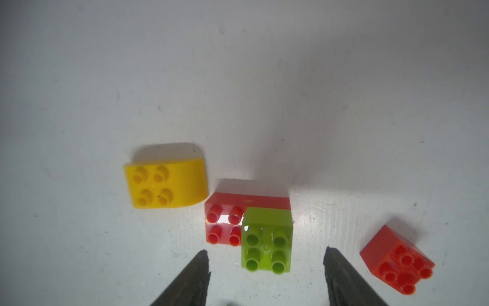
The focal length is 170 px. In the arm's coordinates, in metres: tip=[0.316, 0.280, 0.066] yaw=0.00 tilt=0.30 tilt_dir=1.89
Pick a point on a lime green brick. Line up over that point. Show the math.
Lime green brick: pixel (267, 240)
Spot straight below the gripper: (262, 241)
Error right in the picture ≈ 0.003 m
Error up in the picture ≈ 0.000 m
Picture right, in the arm's axes = (cos(yaw), sin(yaw)) = (cos(0.00), sin(0.00)) = (1.000, 0.000)
Picture up, in the arm's axes = (-sin(yaw), cos(yaw)) = (0.000, 1.000)
Move = error right × picture right + error up × picture up = 0.003 × (1.000, 0.000) + 0.000 × (0.000, 1.000) = (0.003, 0.000) m
Target = tip + move = (0.316, 0.280) + (0.003, 0.000) = (0.319, 0.280) m
Distance to move = √(0.003² + 0.000²) = 0.003 m
Lined up to begin with (within 0.02 m)? 0.003 < 0.02, so yes
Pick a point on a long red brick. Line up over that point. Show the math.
Long red brick: pixel (225, 222)
Spot straight below the gripper: (262, 241)
Error right in the picture ≈ -0.029 m
Error up in the picture ≈ -0.001 m
Picture right, in the arm's axes = (cos(yaw), sin(yaw)) = (cos(0.00), sin(0.00)) = (1.000, 0.000)
Picture up, in the arm's axes = (-sin(yaw), cos(yaw)) = (0.000, 1.000)
Move = error right × picture right + error up × picture up = -0.029 × (1.000, 0.000) + (-0.001) × (0.000, 1.000) = (-0.029, -0.001) m
Target = tip + move = (0.316, 0.280) + (-0.029, -0.001) = (0.287, 0.279) m
Distance to move = √((-0.029)² + (-0.001)²) = 0.029 m
Lined up to begin with (within 0.02 m)? 0.029 ≥ 0.02, so no
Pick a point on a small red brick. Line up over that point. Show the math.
Small red brick: pixel (396, 265)
Spot straight below the gripper: (262, 241)
Error right in the picture ≈ 0.098 m
Error up in the picture ≈ -0.027 m
Picture right, in the arm's axes = (cos(yaw), sin(yaw)) = (cos(0.00), sin(0.00)) = (1.000, 0.000)
Picture up, in the arm's axes = (-sin(yaw), cos(yaw)) = (0.000, 1.000)
Move = error right × picture right + error up × picture up = 0.098 × (1.000, 0.000) + (-0.027) × (0.000, 1.000) = (0.098, -0.027) m
Target = tip + move = (0.316, 0.280) + (0.098, -0.027) = (0.414, 0.253) m
Distance to move = √(0.098² + (-0.027)²) = 0.102 m
Lined up to begin with (within 0.02 m)? 0.102 ≥ 0.02, so no
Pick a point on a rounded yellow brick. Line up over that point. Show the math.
Rounded yellow brick: pixel (165, 183)
Spot straight below the gripper: (262, 241)
Error right in the picture ≈ -0.073 m
Error up in the picture ≈ 0.026 m
Picture right, in the arm's axes = (cos(yaw), sin(yaw)) = (cos(0.00), sin(0.00)) = (1.000, 0.000)
Picture up, in the arm's axes = (-sin(yaw), cos(yaw)) = (0.000, 1.000)
Move = error right × picture right + error up × picture up = -0.073 × (1.000, 0.000) + 0.026 × (0.000, 1.000) = (-0.073, 0.026) m
Target = tip + move = (0.316, 0.280) + (-0.073, 0.026) = (0.243, 0.306) m
Distance to move = √((-0.073)² + 0.026²) = 0.077 m
Lined up to begin with (within 0.02 m)? 0.077 ≥ 0.02, so no
